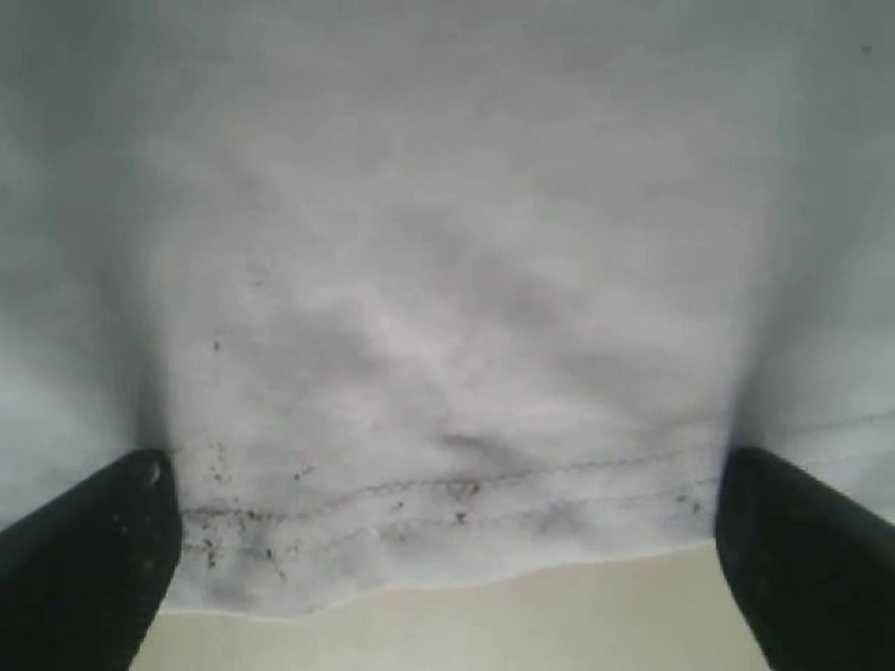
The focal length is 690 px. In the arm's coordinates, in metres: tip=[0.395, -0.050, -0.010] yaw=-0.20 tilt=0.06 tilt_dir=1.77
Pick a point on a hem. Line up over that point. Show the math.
Hem: pixel (448, 517)
Going straight down, the gripper lands at: (454, 494)
Offset right in the image: about -0.001 m
Offset up in the image: about -0.004 m
Image right, in the arm's axes = (cos(yaw), sin(yaw)) = (cos(-0.20), sin(-0.20)) = (0.980, -0.199)
Image up, in the arm's axes = (-sin(yaw), cos(yaw)) = (0.199, 0.980)
Move = offset right * image right + offset up * image up = -0.001 * (0.980, -0.199) + (-0.004) * (0.199, 0.980) = (-0.002, -0.004) m
Goal = tip + move = (0.395, -0.050) + (-0.002, -0.004) = (0.393, -0.054) m
Length of the move = sqrt((-0.002)^2 + (-0.004)^2) = 0.004 m
Lined up before the move (within 0.02 m)? 0.004 < 0.02, so yes
